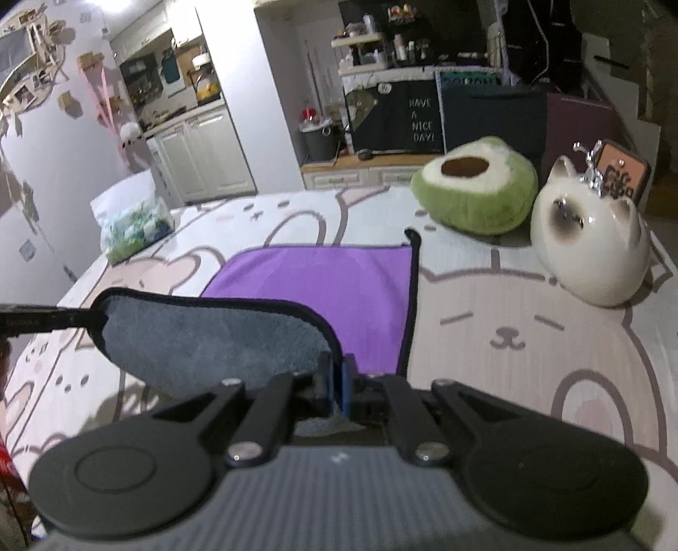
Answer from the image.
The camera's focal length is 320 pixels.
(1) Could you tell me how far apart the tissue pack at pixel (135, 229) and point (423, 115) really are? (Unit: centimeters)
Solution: 176.2
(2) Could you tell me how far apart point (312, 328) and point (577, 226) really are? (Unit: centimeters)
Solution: 28.5
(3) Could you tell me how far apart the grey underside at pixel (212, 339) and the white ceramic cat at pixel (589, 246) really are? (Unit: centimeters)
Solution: 33.7
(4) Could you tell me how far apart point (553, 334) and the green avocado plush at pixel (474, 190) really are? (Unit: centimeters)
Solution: 18.6
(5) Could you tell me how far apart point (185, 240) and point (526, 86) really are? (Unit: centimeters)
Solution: 113.9
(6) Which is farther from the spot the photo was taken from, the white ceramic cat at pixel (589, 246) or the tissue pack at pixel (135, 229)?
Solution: tissue pack
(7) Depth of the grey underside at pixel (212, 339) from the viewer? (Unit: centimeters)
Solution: 17.5
